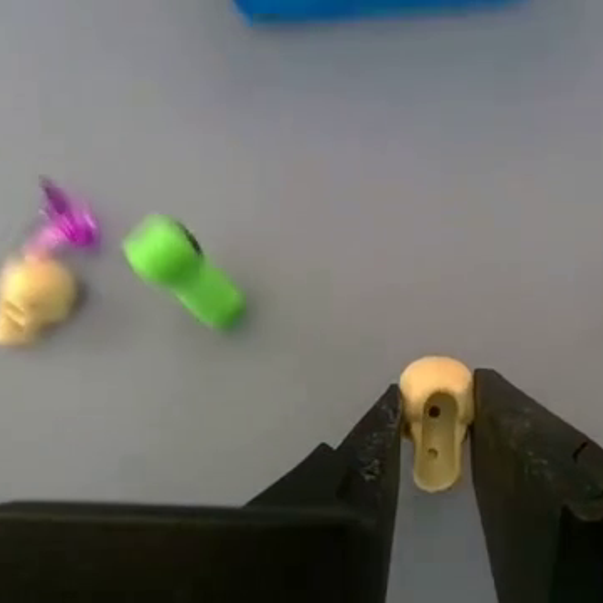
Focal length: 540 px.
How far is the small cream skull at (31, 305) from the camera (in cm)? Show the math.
True size ~ 2.2 cm
Endpoints: (21, 344), (44, 257)
Size in pixels = sqrt((44 - 21)**2 + (344 - 257)**2) = 90 px
Distance = focal length * true size / size in pixels = 540 * 2.2 / 90 = 13.2 cm
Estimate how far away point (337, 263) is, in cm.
13.2
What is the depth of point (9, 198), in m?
0.155
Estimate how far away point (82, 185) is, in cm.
15.3
